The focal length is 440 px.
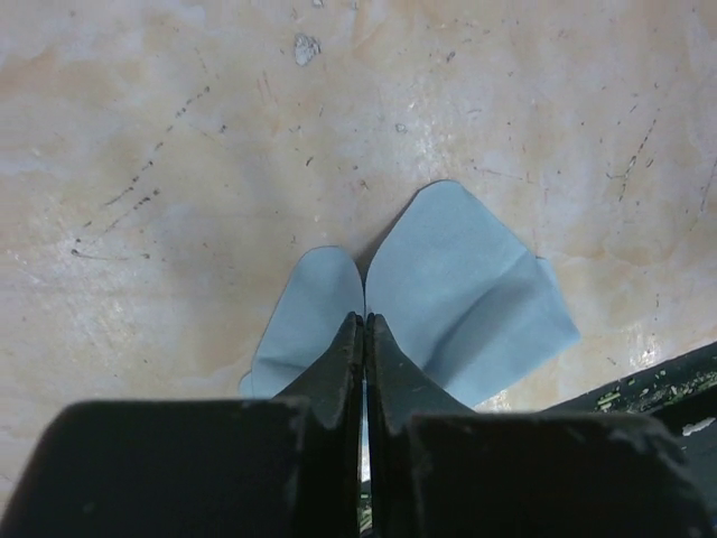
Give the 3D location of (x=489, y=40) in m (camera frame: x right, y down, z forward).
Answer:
(0.042, -0.077, 0.146)

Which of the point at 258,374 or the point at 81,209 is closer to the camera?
the point at 81,209

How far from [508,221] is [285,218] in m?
0.08

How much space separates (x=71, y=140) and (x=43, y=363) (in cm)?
7.5

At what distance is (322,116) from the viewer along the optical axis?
142 mm

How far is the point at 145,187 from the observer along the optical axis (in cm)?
13.8

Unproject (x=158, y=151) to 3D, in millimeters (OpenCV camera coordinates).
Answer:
(-64, -37, 136)

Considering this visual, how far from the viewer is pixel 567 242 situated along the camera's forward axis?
0.566 ft

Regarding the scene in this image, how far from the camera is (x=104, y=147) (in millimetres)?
132

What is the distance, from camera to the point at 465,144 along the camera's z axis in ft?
0.51

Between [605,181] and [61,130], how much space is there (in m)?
0.19

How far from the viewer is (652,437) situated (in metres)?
0.03

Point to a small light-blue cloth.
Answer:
[471,303]

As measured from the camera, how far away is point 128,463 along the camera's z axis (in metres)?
0.03

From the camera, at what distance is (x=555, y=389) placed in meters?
0.19

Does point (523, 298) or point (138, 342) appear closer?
point (138, 342)

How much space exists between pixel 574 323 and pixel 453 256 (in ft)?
0.21

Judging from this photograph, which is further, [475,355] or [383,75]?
[475,355]
